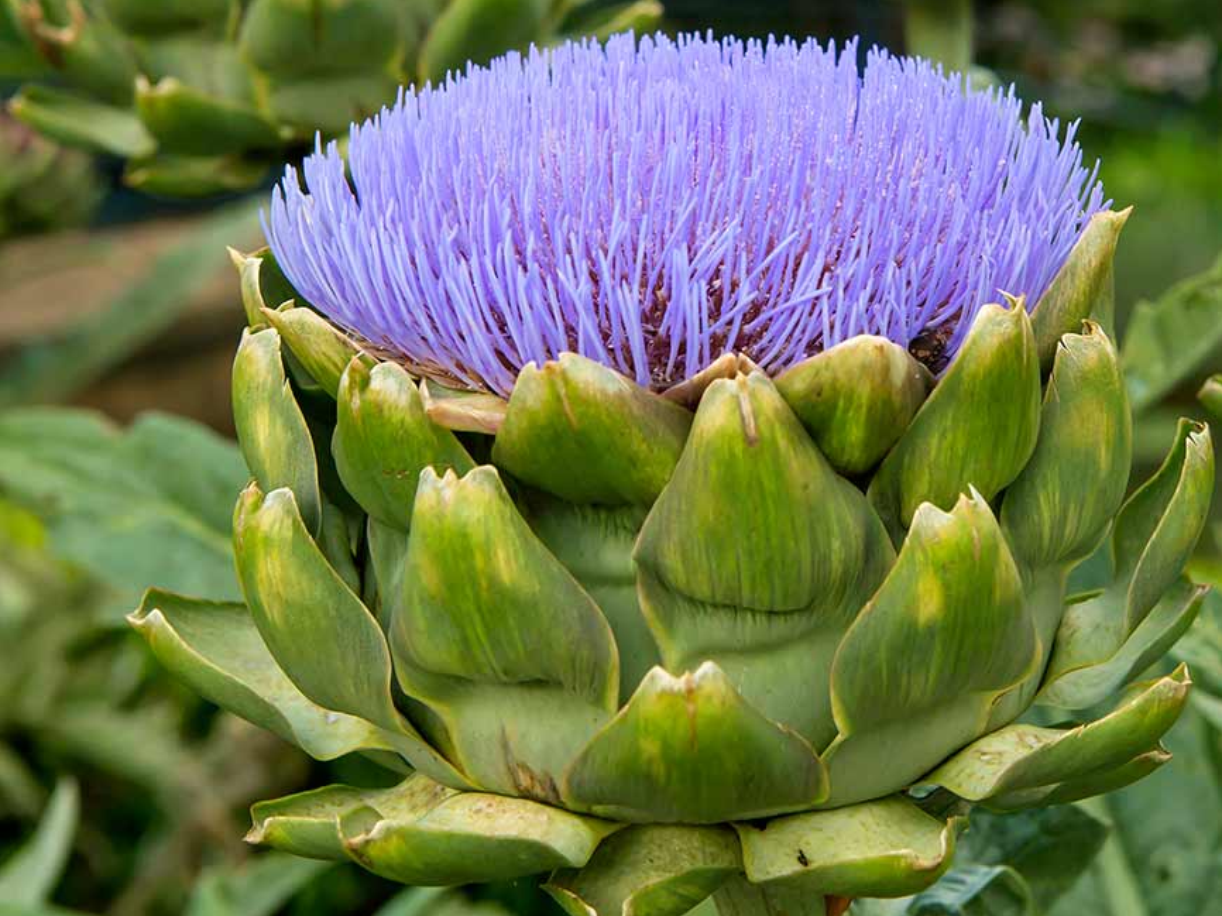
Tell me the distance from the viewpoint to the blooming artichoke seen at <687, 480>. Answer in cm.
=> 40.0cm.
Grasp planning: width of the blooming artichoke seen at <687, 480> (cm)?
=> 13.8cm.
For this image, determine the depth of the purple bloom crown seen at <679, 211>. Answer in cm.
=> 41.9cm.
Please, the length of the purple bloom crown seen at <679, 211> (cm)?
=> 10.9cm.
